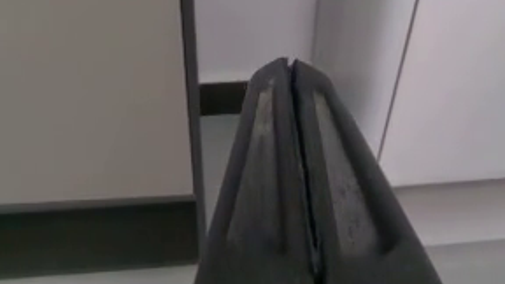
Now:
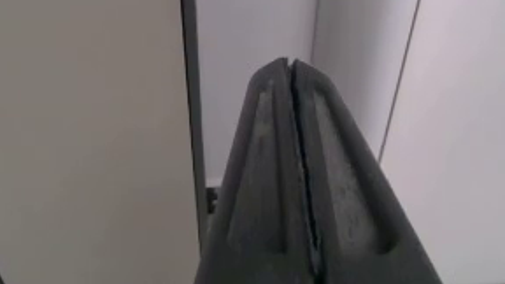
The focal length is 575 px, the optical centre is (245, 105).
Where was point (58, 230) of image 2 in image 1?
out of view
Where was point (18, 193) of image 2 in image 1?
out of view
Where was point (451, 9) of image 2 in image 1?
out of view
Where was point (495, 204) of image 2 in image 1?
out of view
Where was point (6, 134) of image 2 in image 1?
out of view
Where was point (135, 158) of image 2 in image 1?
out of view
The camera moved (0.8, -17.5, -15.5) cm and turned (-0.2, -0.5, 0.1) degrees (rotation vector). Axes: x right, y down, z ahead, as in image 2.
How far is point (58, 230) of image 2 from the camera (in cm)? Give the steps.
Same point in image 1: out of view, so can't triangulate
Estimated depth ~ 59.3 cm
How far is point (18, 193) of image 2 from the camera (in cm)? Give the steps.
Same point in image 1: out of view, so can't triangulate
Estimated depth ~ 54.5 cm
